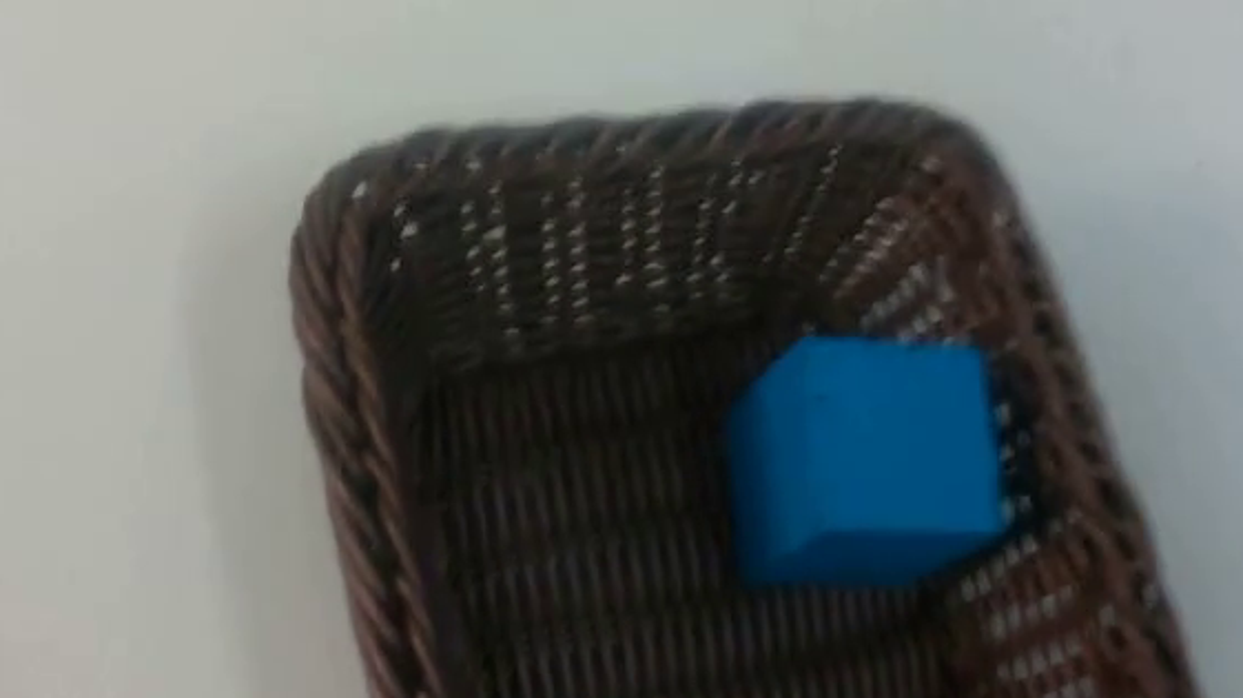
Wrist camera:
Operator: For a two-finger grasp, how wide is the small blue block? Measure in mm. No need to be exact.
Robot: around 68 millimetres
